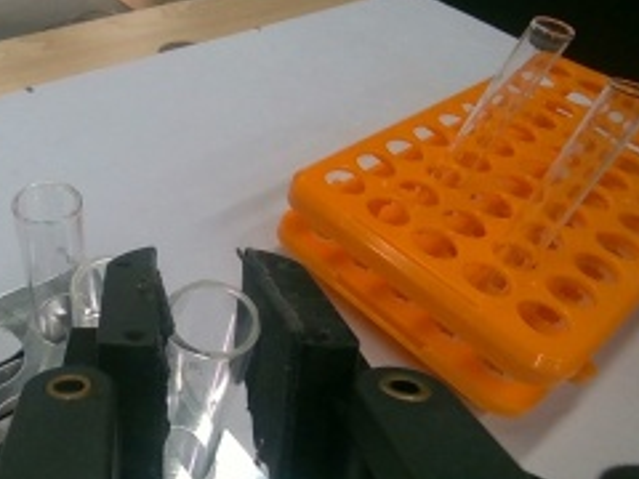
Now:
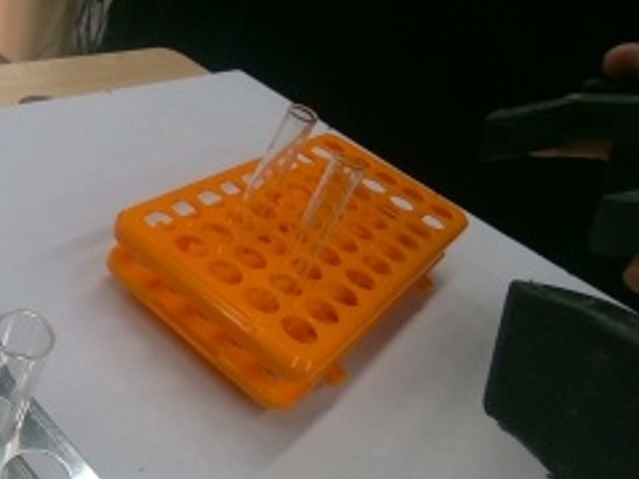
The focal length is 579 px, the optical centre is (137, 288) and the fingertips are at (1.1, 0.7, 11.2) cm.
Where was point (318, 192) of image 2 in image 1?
[577, 132]
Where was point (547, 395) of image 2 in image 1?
out of view
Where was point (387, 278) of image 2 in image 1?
out of view
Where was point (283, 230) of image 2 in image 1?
[504, 185]
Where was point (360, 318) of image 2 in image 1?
[626, 298]
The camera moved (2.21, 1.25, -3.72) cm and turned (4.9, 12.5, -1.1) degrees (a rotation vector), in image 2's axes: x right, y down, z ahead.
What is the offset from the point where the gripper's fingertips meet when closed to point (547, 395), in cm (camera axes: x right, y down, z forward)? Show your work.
In image 1: out of view, so can't triangulate
Depth ≈ 8.1 cm
Right of the camera = (x - centre x) × depth / focal length = (547 - 137) × 8.1 / 579 = 5.7 cm
Down from the camera = (y - centre y) × depth / focal length = (395 - 288) × 8.1 / 579 = 1.5 cm
Offset = (right, down, depth) - fingertips = (5.7, 1.5, 8.1) - (1.1, 0.7, 11.2) = (4.6, 0.8, -3.1) cm
Between the fingers? maybe
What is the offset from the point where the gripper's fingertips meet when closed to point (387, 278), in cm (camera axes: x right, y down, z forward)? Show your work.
In image 1: out of view, so can't triangulate
Depth ≈ 31.4 cm
Right of the camera = (x - centre x) × depth / focal length = (387 - 137) × 31.4 / 579 = 13.6 cm
Down from the camera = (y - centre y) × depth / focal length = (278 - 288) × 31.4 / 579 = -0.5 cm
Offset = (right, down, depth) - fingertips = (13.6, -0.5, 31.4) - (1.1, 0.7, 11.2) = (12.5, -1.2, 20.2) cm
Between the fingers? no
